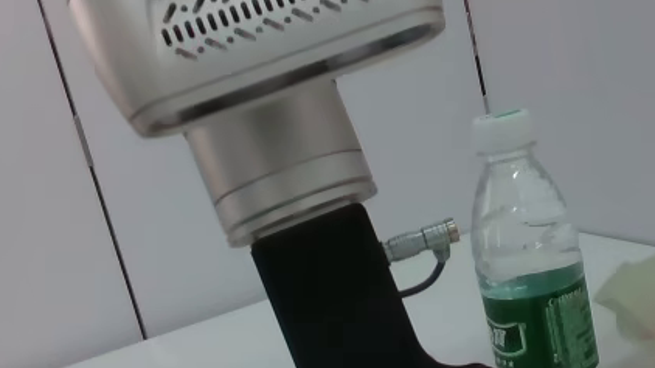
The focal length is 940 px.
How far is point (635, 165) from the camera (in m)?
0.833
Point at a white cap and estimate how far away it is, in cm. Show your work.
Pixel: (502, 132)
Endpoints: (474, 138), (532, 127)
Apparent size = sqrt((532 - 474)**2 + (138 - 127)**2) = 59 px
Real size ~ 3.1 cm
Distance from the camera = focal length * real size / apparent size = 940 * 3.1 / 59 = 49.4 cm
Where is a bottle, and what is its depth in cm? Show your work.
Pixel: (526, 241)
Endpoints: (478, 280), (580, 261)
Apparent size = sqrt((580 - 478)**2 + (280 - 261)**2) = 104 px
Real size ~ 5.7 cm
Distance from the camera = focal length * real size / apparent size = 940 * 5.7 / 104 = 51.5 cm
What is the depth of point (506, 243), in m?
0.501
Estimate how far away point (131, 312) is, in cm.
88.2
